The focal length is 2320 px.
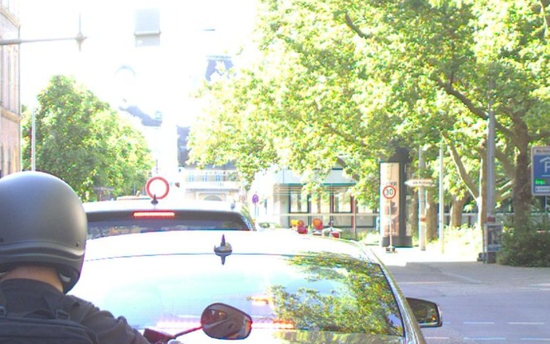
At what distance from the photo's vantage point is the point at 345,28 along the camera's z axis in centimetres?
7716

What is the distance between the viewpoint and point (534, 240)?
236 feet

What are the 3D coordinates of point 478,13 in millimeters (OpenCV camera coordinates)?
(6231, -4814, 71604)

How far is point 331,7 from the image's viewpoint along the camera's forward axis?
75.6 meters

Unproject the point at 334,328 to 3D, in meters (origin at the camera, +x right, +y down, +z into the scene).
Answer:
(0.21, 0.55, 8.24)

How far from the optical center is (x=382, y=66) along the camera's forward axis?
75.4m

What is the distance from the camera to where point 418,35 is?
2758 inches

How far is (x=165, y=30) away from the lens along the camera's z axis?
51901 millimetres

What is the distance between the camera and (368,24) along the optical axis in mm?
77349

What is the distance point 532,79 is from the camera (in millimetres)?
69091

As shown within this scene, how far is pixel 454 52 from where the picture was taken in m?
78.1

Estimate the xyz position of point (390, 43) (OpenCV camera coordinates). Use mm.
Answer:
(3603, -3967, 72692)
